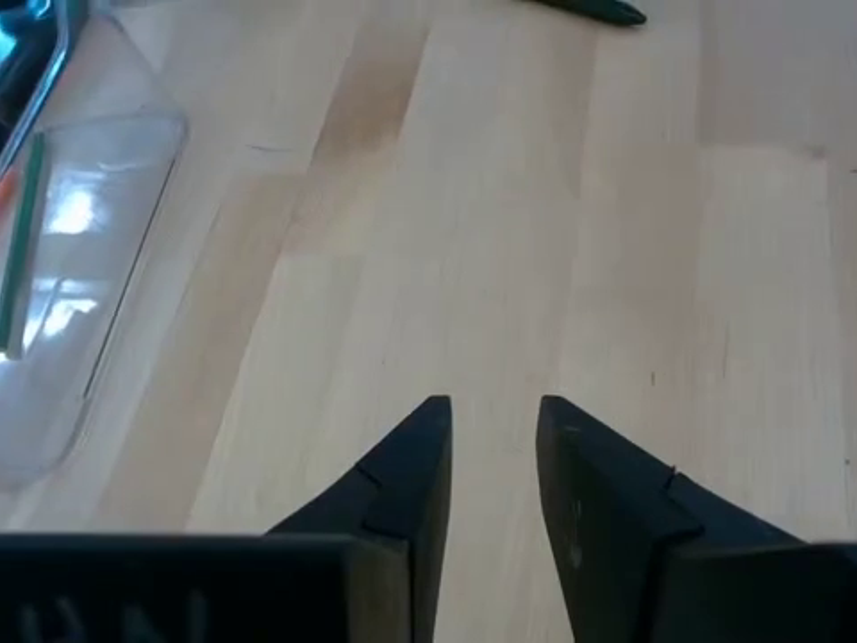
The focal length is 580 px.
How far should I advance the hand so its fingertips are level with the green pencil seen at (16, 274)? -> Looks like 22.3 cm.
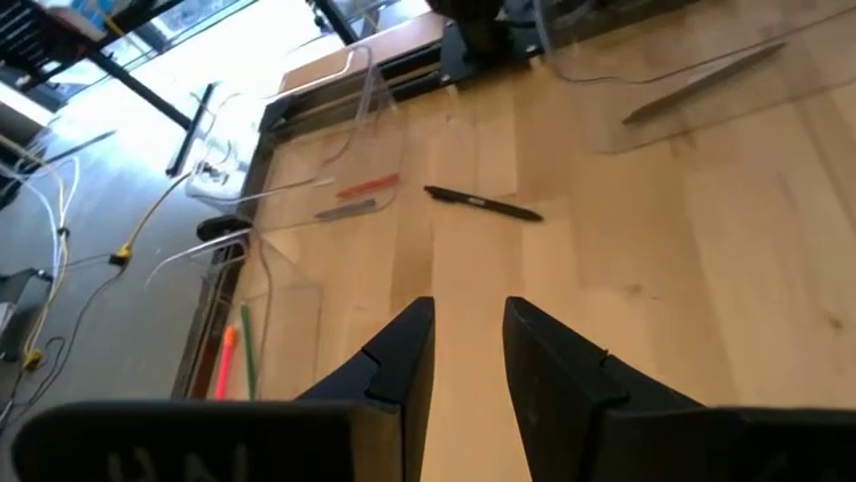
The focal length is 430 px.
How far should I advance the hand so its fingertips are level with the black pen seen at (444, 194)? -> Looks like 36.7 cm.
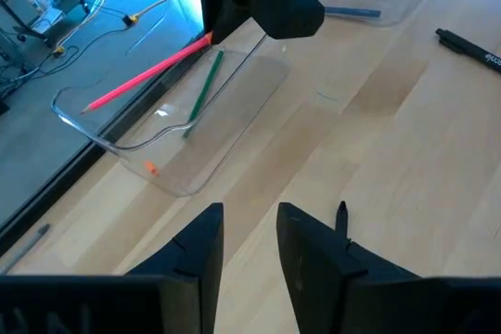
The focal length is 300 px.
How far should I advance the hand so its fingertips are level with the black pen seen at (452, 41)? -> Looks like 26.3 cm.
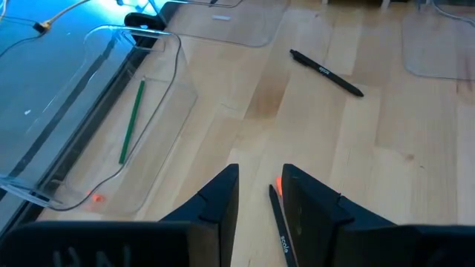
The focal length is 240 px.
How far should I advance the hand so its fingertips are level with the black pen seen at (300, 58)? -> Looks like 32.8 cm.
